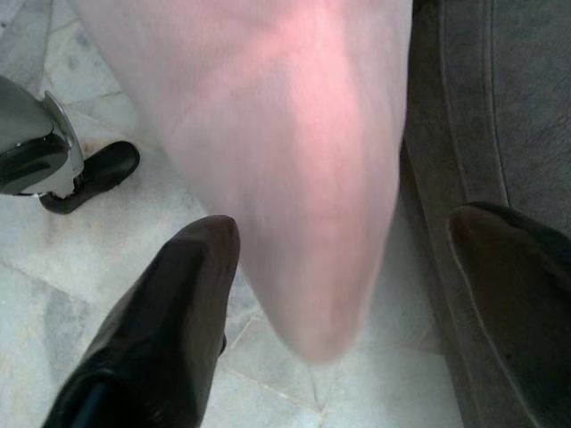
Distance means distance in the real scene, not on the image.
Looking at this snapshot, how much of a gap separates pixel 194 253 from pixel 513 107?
0.959 ft

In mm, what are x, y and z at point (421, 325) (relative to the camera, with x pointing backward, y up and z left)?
(-663, -225, -253)

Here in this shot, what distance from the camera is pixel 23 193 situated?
1.333 ft

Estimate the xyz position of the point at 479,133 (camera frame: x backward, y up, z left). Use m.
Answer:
(-0.300, 0.059, -0.162)

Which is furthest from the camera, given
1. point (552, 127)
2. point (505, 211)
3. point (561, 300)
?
point (552, 127)

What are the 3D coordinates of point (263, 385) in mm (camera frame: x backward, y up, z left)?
(-662, -335, 39)

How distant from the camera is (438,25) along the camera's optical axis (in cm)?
30.8

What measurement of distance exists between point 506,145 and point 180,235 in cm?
28.9

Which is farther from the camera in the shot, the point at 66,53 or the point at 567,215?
the point at 66,53

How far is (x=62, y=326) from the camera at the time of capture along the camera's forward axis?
64.8cm

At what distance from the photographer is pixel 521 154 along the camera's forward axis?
27.8 cm

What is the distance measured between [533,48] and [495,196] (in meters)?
0.114

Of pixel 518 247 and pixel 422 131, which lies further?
pixel 422 131

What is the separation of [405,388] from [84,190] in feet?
2.238

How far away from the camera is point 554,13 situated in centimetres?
25.6

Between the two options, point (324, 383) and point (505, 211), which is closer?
point (505, 211)

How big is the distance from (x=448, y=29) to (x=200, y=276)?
319 millimetres

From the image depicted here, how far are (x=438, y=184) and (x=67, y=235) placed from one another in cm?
63.8

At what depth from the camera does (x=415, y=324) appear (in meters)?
0.662

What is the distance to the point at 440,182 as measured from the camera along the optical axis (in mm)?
367

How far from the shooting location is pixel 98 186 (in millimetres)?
635

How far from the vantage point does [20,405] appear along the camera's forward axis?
0.645 m

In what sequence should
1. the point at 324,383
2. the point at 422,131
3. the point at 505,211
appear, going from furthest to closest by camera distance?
the point at 324,383
the point at 422,131
the point at 505,211
